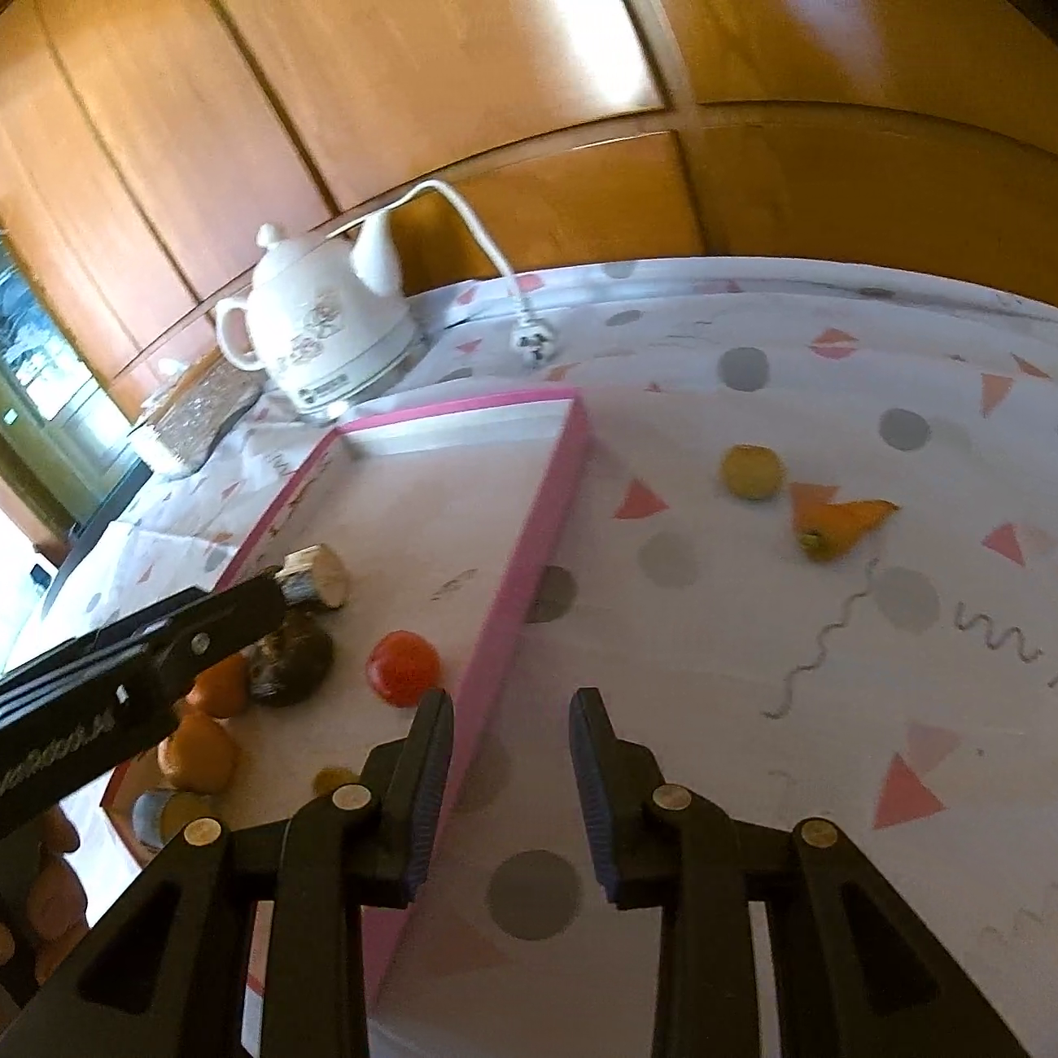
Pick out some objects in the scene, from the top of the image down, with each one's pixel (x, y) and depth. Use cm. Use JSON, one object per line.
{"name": "white electric kettle", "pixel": [332, 338], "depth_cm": 37.8}
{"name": "white power plug", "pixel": [535, 340], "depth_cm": 34.4}
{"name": "yellow round fruit", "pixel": [749, 472], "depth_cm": 19.9}
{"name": "pink and white tray", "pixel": [445, 520], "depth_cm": 26.2}
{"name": "orange pepper", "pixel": [825, 531], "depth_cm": 17.0}
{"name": "red tomato", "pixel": [403, 666], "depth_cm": 18.3}
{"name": "dark brown round vegetable", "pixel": [286, 666], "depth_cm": 20.5}
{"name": "orange round fruit", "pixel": [200, 757], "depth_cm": 18.4}

